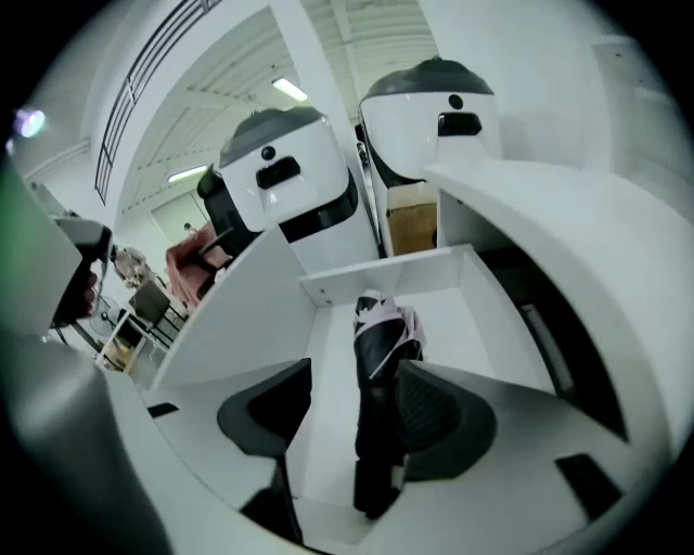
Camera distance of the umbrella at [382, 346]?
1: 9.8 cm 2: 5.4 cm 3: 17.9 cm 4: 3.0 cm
3

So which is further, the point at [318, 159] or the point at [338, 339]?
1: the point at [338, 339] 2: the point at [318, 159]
2

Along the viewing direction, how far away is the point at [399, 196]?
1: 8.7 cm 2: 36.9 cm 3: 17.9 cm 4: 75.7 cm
2

